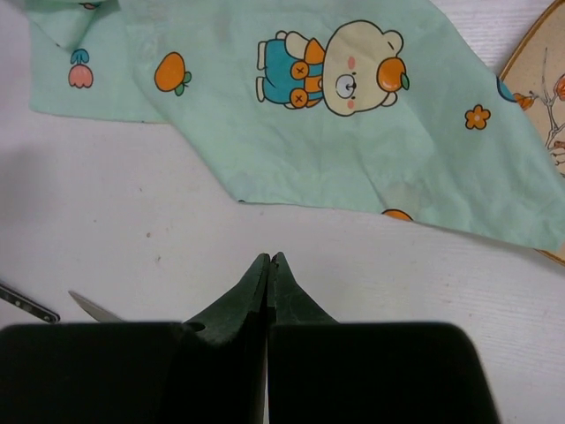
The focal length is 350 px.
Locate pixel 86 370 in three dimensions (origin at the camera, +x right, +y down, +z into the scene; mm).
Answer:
(-18, 14, 31)

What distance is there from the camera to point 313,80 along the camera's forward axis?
28.3cm

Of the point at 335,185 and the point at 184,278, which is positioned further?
the point at 184,278

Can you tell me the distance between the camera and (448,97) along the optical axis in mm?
258

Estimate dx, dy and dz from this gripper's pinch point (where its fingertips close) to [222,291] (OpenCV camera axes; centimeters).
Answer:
(-5.5, 5.6, 19.3)

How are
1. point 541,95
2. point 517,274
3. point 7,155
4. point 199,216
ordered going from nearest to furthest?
point 541,95, point 517,274, point 199,216, point 7,155

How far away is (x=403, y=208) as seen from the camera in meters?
0.280

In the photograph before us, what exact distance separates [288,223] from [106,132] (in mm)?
212

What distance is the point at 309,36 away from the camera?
0.280 meters

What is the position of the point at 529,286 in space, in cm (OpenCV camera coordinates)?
(18.6, 5.5, 26.2)

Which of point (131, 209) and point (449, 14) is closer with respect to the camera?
point (449, 14)

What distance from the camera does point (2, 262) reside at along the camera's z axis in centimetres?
43.4

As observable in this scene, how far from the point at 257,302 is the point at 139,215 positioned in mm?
304

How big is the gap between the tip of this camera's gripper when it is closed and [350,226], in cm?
15.8

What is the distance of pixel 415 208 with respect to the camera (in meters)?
0.276

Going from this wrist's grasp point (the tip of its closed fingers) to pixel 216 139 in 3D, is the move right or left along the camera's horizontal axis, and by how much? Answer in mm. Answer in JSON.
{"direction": "left", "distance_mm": 56}

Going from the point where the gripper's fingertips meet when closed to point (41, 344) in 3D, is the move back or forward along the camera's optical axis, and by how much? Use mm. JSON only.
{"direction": "back", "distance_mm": 116}

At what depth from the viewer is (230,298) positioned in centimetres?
9.5

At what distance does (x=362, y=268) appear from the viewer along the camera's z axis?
29.7cm

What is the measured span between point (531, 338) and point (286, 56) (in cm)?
29.5

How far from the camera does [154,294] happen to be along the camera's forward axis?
37.0cm

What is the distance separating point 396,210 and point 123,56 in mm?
291

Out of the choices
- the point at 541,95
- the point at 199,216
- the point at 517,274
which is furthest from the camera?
the point at 199,216

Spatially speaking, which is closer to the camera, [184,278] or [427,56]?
[427,56]

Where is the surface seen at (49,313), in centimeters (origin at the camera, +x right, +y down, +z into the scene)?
(-28.3, 11.9, 41.6)

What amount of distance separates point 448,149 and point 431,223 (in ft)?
0.188

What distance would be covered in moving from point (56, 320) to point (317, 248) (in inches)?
13.30
